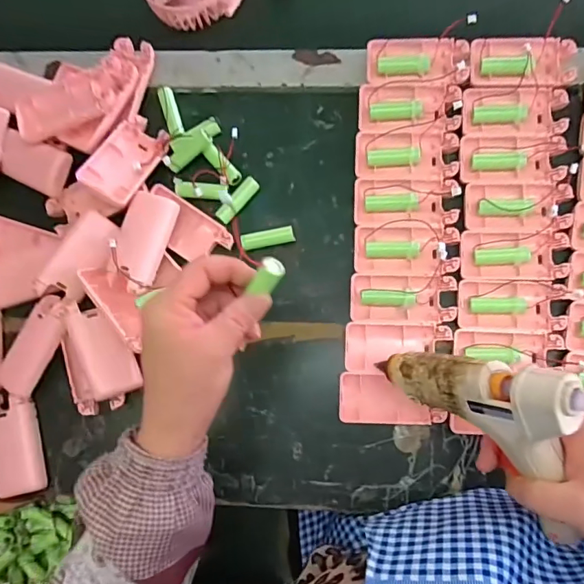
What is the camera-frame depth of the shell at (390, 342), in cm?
41.1
